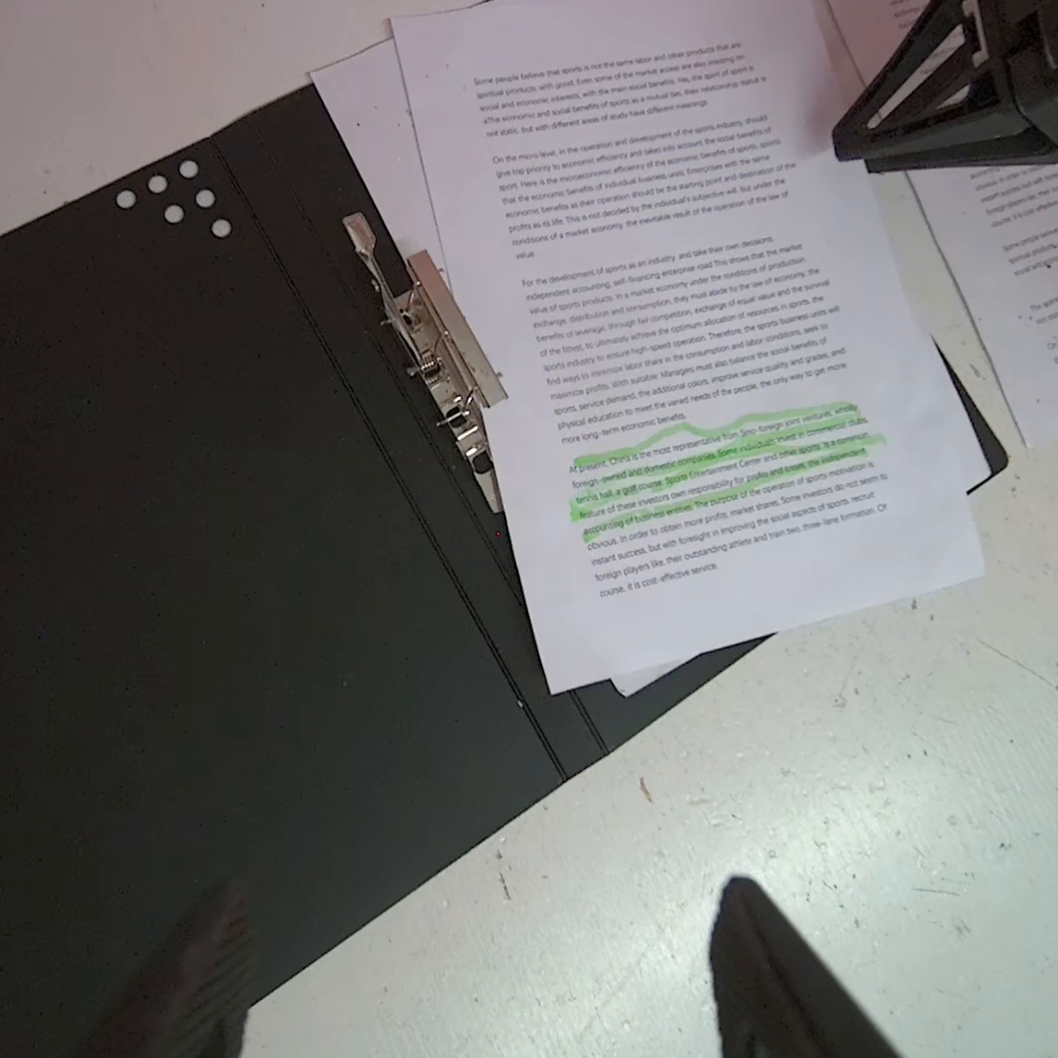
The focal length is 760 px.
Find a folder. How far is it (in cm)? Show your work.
Position in the image: (84, 541)
Endpoints: (49, 214), (392, 904)
Size in pixels = √((392 − 49)² + (904 − 214)²) = 771 px
Actual size ≈ 30.8 cm
Distance = focal length × actual size / size in pixels = 760 × 30.8 / 771 = 30.4 cm
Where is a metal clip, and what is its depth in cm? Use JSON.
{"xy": [437, 341], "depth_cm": 33.6}
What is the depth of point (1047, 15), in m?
0.270
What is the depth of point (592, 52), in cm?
37.1
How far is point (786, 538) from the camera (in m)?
0.342
